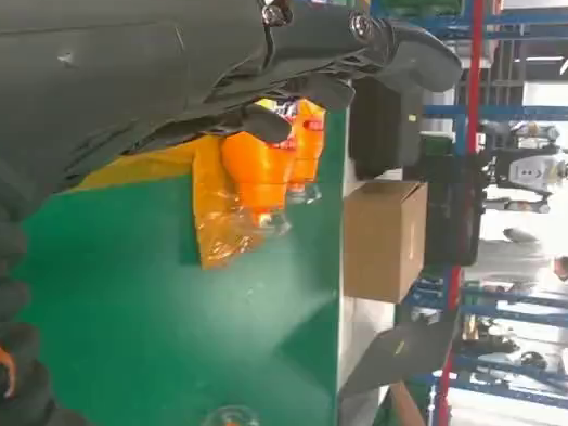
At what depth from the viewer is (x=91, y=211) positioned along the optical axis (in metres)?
0.388

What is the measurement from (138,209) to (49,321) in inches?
4.64

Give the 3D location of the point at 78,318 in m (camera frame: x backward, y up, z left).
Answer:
(-0.381, -0.081, 0.156)

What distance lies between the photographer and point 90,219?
387 mm

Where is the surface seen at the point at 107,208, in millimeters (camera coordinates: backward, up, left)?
(-403, 3, 141)

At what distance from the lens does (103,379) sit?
408 millimetres

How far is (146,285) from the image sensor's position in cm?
44.8

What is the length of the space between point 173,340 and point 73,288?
0.143 metres

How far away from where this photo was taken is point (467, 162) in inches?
74.89

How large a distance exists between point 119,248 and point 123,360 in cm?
9.9

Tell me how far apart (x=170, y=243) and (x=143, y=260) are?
4.0 cm

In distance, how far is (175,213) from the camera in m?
0.480

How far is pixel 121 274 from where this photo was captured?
42.0 centimetres

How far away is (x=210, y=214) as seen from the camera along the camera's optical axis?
50.8 centimetres

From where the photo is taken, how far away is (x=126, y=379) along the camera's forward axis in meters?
0.432

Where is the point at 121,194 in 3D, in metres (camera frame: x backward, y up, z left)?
(-0.416, 0.015, 0.134)
